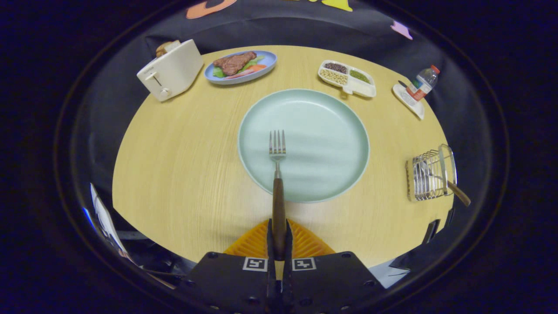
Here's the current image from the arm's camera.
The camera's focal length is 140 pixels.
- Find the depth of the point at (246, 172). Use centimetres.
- Around 20.7 cm
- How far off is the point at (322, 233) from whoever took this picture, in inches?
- Around 7.0 in
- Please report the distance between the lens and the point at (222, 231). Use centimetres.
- Around 17.4 cm
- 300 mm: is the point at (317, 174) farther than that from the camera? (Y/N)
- N
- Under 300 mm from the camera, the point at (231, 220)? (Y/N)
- Y
